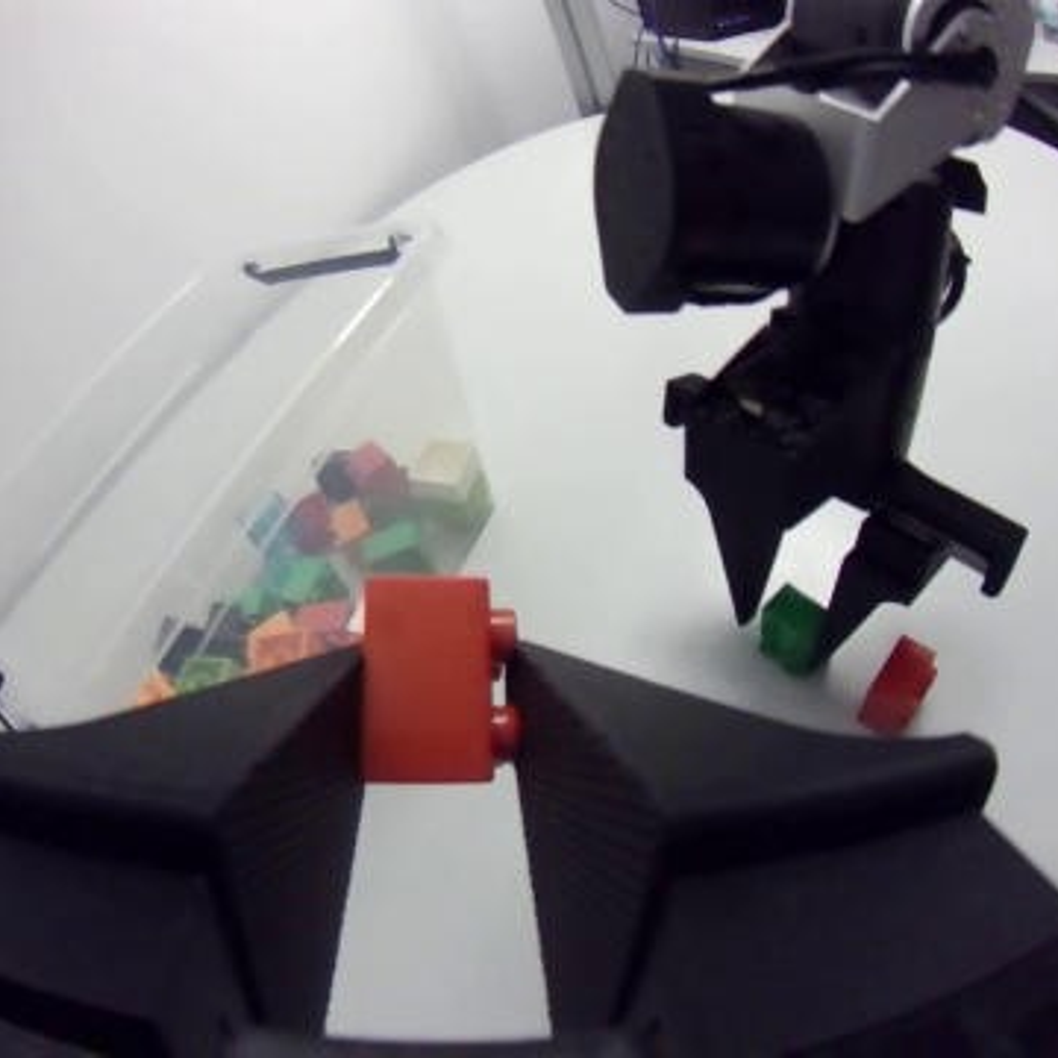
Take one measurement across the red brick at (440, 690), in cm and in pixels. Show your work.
True span ≈ 3.4 cm
Opposite edges: (440, 577), (440, 783)
Apparent span = 783 − 577 = 206 px
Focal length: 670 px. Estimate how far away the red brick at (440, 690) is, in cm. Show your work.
Distance from the camera = focal length × true span / apparent span = 670 × 3.4 / 206 = 11.1 cm
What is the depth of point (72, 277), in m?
0.562
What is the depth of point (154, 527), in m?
0.367
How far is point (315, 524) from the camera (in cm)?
26.5
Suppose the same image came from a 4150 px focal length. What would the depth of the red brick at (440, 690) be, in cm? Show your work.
Distance from the camera = focal length × true span / apparent span = 4150 × 3.4 / 206 = 68.5 cm
